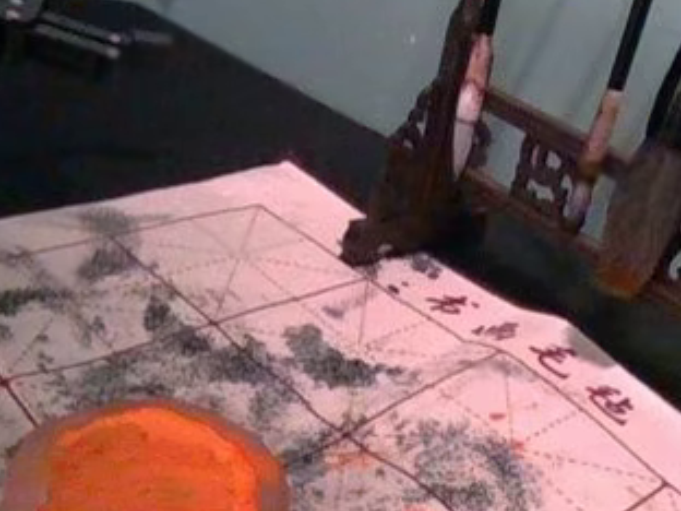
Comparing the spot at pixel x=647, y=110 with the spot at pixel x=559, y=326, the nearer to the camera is the spot at pixel x=559, y=326.
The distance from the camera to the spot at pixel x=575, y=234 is 41.8 centimetres.
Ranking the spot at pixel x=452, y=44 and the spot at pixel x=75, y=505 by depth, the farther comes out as the spot at pixel x=452, y=44.
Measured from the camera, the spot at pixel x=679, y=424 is 38.1 centimetres away.
